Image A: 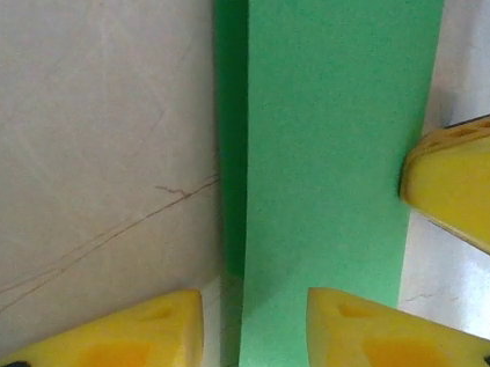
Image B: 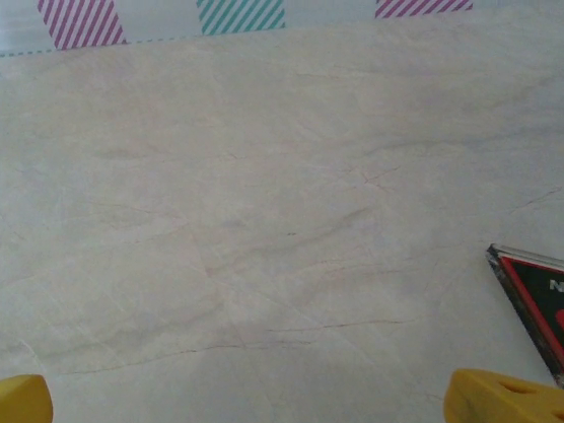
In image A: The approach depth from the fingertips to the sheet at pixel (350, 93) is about 3.9 cm.
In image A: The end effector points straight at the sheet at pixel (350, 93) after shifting 2.4 cm to the right and 3.3 cm up.
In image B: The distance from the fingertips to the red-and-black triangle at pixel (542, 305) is 14.7 cm.
